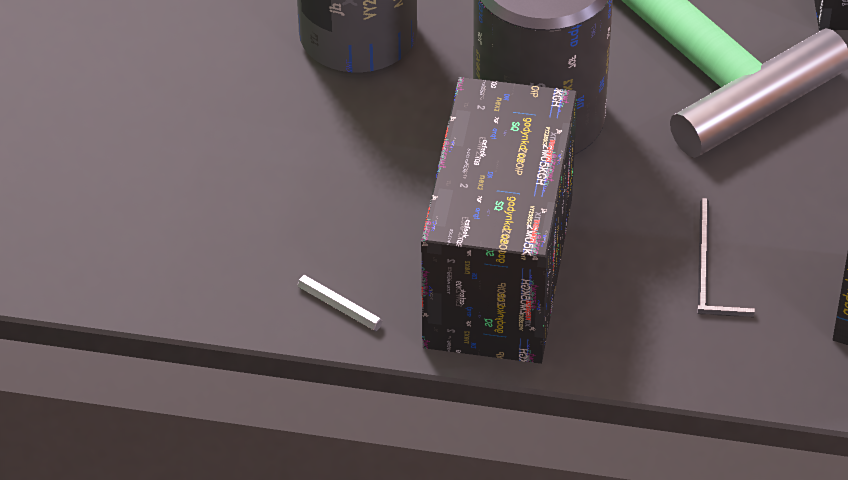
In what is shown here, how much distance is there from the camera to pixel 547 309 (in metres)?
1.38

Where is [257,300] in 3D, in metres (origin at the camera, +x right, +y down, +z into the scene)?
(-0.088, 0.032, 1.420)

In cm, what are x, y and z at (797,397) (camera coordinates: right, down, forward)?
(19.1, 8.1, 137.6)

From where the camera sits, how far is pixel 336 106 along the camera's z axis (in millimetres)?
1513

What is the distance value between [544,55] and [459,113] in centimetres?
6.1

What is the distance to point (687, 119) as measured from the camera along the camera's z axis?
1468 mm

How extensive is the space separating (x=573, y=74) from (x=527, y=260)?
0.472 ft

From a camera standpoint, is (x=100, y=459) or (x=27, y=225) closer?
(x=100, y=459)

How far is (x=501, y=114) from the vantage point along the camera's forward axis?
1.39 m

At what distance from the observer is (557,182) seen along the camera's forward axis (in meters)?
1.36

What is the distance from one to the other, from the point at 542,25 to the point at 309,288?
184 mm

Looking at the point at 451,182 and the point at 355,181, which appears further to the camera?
the point at 355,181

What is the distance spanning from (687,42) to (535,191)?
207mm

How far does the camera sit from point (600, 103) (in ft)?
4.83

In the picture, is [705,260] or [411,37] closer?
[705,260]

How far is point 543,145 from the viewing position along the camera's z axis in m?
1.37

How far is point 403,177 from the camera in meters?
1.48
